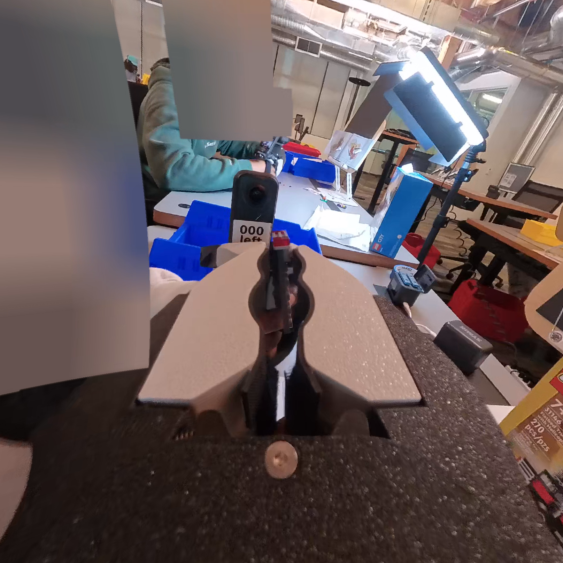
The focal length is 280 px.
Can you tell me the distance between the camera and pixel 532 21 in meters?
3.550

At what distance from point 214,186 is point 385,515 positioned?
3.181 ft

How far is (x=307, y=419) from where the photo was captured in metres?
0.352

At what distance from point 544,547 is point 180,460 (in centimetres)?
6.0

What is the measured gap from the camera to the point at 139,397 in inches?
2.59

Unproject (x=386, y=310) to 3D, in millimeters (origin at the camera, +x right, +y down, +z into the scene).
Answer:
(33, 9, 90)

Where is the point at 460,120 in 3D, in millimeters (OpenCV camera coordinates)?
(441, -403, 667)

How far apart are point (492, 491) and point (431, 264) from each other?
293.3cm

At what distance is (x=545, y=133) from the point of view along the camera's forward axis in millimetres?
4389

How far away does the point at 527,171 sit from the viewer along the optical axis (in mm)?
3078

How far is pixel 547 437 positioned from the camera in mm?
271

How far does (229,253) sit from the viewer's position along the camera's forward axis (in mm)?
169

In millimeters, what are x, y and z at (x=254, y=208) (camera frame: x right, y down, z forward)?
(-28, -75, 279)

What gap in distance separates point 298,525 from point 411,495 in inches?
0.75

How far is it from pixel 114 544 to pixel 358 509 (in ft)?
0.120

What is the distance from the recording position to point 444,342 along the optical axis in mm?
520

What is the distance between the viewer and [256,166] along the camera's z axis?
3.325ft

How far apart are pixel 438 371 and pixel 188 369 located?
6.3cm
